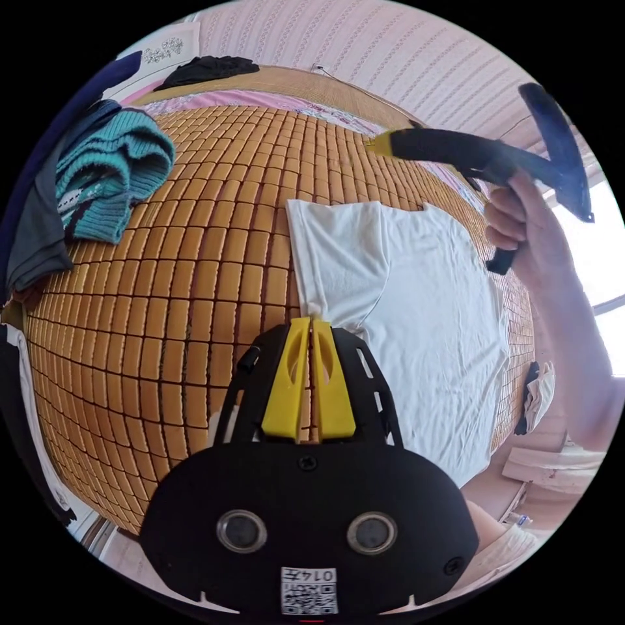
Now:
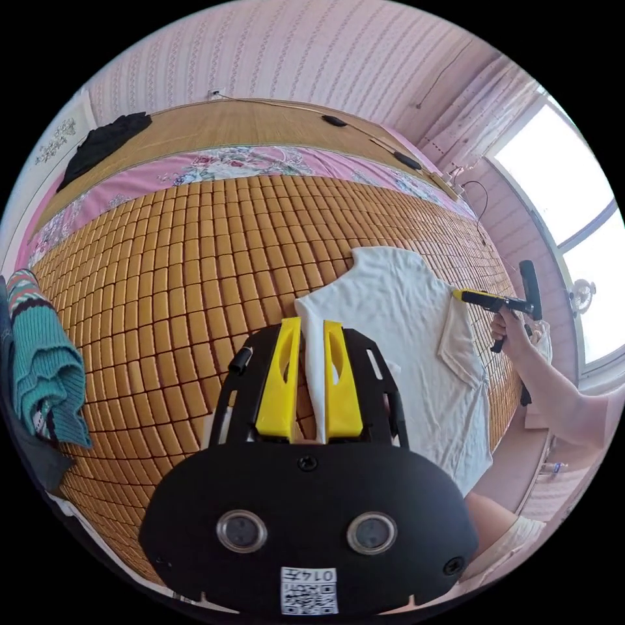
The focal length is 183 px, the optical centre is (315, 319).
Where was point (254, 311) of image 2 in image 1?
[352, 196]
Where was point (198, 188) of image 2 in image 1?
[315, 121]
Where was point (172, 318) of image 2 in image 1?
[287, 170]
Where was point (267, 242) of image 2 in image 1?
[366, 168]
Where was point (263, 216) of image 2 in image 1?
[364, 155]
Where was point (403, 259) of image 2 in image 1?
[457, 229]
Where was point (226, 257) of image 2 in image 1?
[336, 161]
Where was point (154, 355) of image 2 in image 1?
[259, 183]
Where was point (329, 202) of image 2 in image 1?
[410, 171]
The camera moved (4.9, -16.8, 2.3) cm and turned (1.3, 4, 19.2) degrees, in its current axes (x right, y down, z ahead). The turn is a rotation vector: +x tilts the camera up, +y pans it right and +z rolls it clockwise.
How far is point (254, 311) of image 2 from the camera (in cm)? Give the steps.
In image 1: (352, 196)
Lens distortion: too large to triangulate
Depth ≈ 20.8 cm
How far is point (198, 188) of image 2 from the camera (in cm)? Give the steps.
In image 1: (315, 121)
Lens distortion: too large to triangulate
Depth ≈ 23.6 cm
